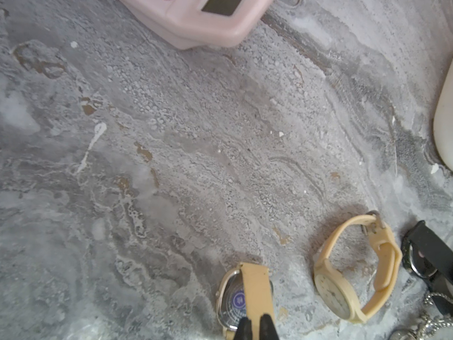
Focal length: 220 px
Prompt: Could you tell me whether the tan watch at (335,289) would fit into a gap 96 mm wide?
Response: Yes.

